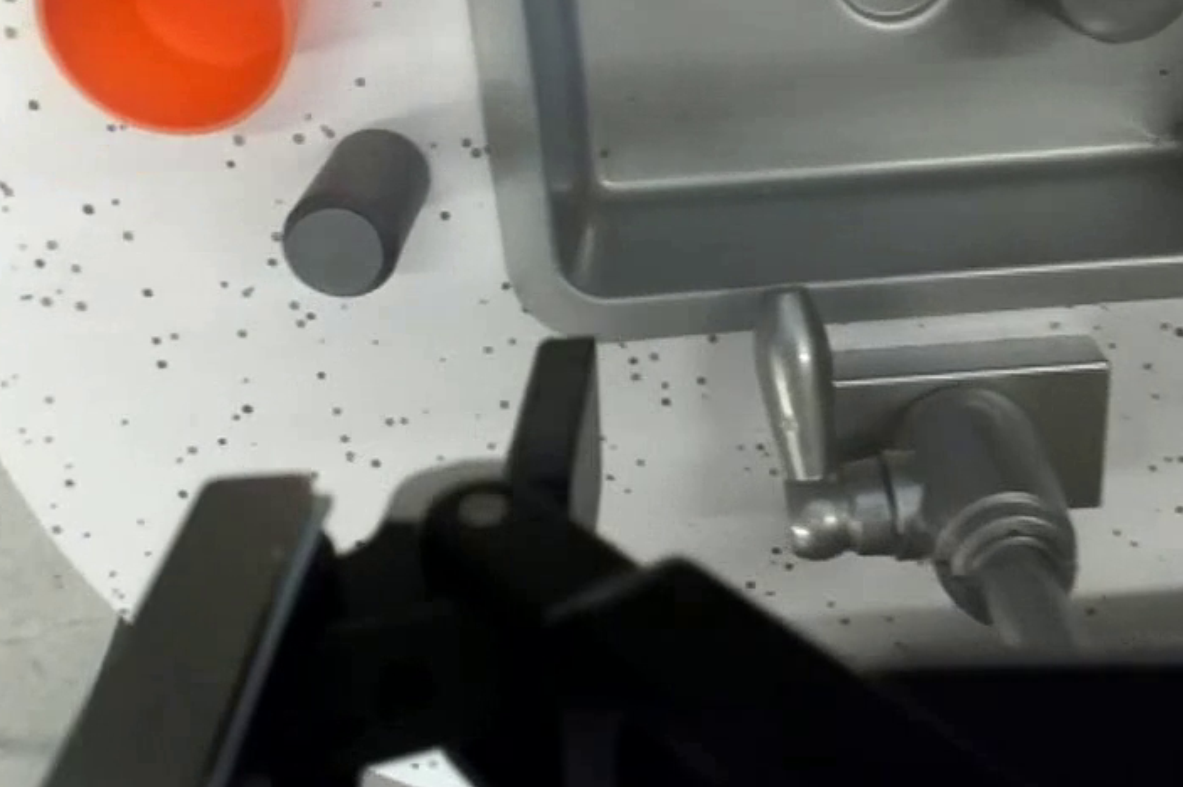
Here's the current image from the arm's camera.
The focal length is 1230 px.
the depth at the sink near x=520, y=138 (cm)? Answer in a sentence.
The camera sees the sink near x=520, y=138 at a depth of 33.9 cm.

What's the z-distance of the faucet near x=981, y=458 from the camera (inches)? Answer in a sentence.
Looking through the camera, the faucet near x=981, y=458 is about 12.8 in away.

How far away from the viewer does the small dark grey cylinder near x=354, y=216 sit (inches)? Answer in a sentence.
In this image, the depth of the small dark grey cylinder near x=354, y=216 is roughly 11.4 in.

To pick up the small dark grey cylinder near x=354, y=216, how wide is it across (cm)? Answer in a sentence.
The small dark grey cylinder near x=354, y=216 measures 2.5 cm across.

